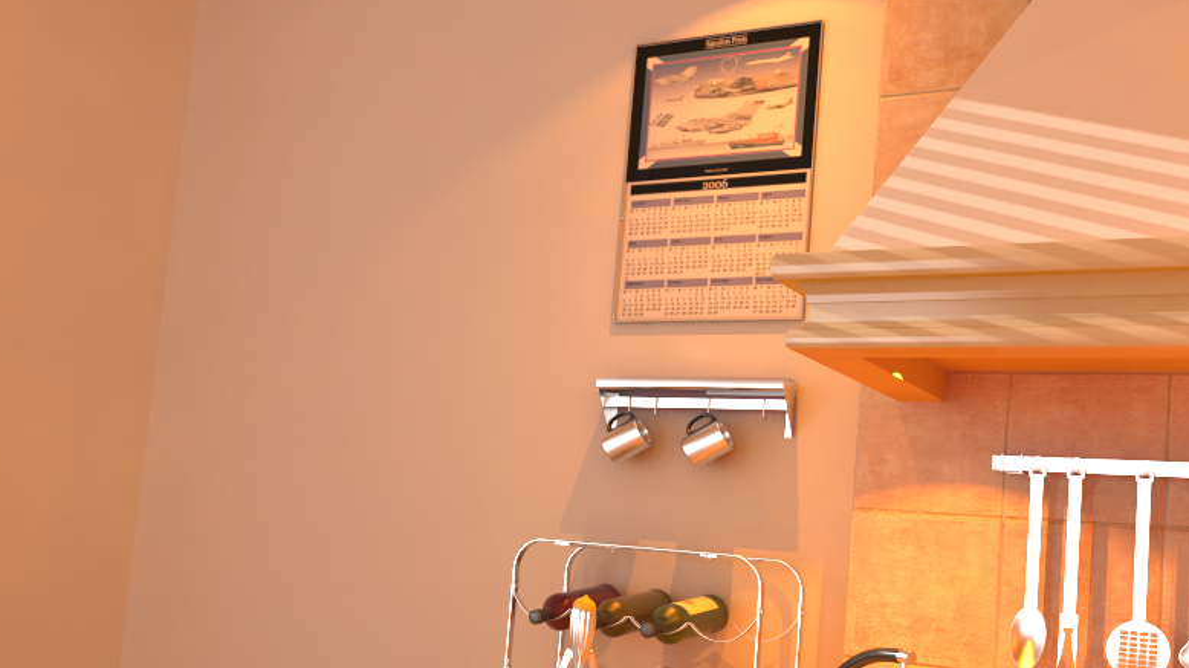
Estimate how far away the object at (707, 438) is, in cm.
263.5
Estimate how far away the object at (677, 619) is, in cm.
249.8
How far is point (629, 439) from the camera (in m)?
2.696
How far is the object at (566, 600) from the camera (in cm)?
262.0
